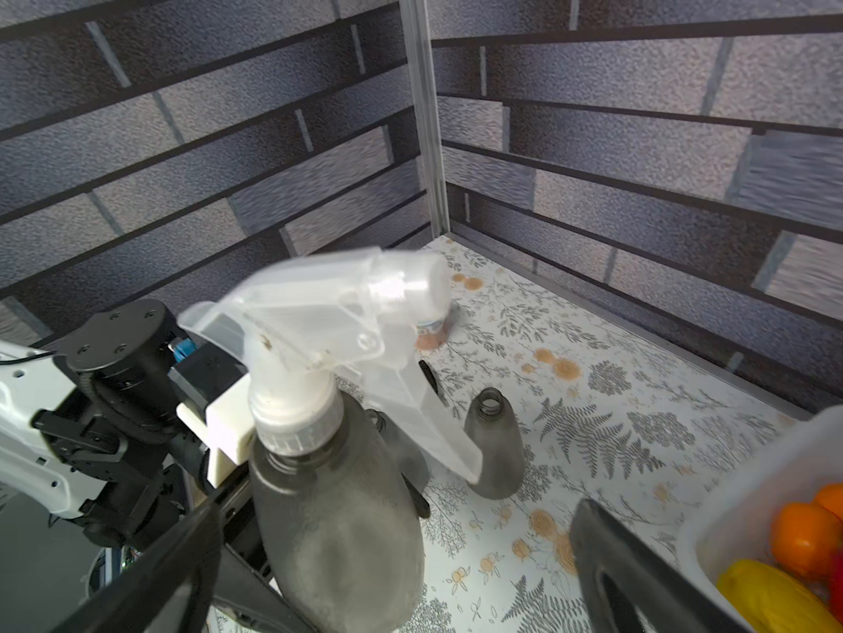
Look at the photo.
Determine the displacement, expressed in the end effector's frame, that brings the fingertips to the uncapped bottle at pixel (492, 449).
Move 4 inches right, 8 inches down and 9 inches forward.

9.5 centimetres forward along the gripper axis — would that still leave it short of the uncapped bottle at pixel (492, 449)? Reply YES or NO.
YES.

